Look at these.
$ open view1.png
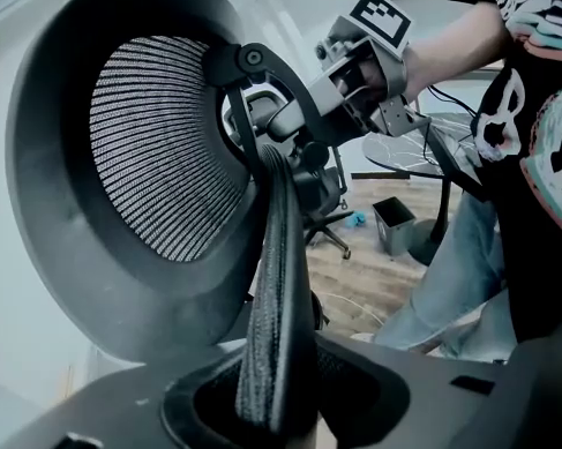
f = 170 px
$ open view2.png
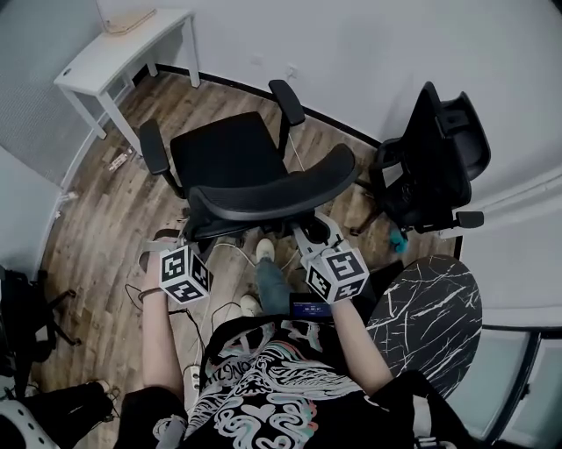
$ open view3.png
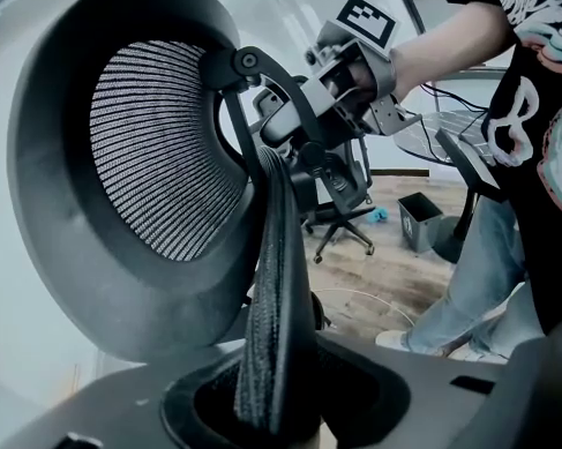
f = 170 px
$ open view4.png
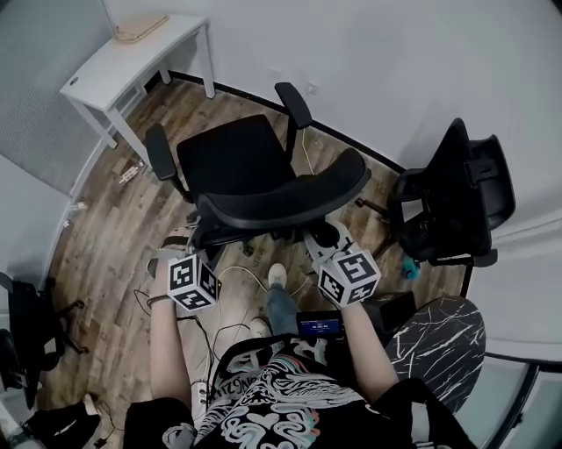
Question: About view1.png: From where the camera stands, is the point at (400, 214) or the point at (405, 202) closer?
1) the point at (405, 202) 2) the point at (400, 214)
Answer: 2)

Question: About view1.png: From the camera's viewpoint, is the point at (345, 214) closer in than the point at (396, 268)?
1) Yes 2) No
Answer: 2)

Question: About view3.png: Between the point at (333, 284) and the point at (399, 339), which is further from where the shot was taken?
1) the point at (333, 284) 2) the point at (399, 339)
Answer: 1)

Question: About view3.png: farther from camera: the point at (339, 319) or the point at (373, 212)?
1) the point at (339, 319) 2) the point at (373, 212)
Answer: 2)

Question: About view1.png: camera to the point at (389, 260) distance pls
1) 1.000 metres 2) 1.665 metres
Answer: 1)

